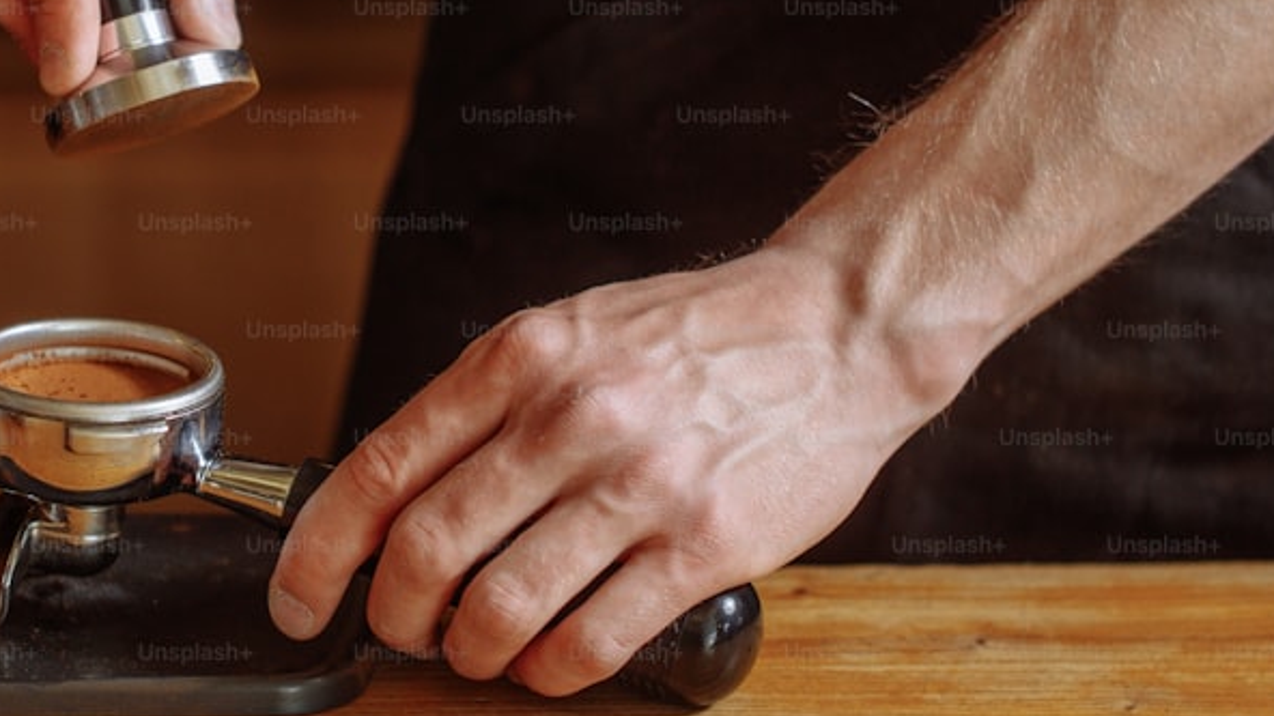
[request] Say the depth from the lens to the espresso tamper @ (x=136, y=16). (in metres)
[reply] 0.945 metres
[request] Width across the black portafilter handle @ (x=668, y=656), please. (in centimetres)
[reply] 3.6 centimetres
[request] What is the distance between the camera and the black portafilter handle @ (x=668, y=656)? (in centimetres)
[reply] 88.0 centimetres
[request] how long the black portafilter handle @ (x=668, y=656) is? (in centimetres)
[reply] 12.5 centimetres
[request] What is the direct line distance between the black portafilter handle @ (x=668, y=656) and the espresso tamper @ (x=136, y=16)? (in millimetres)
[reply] 225 millimetres
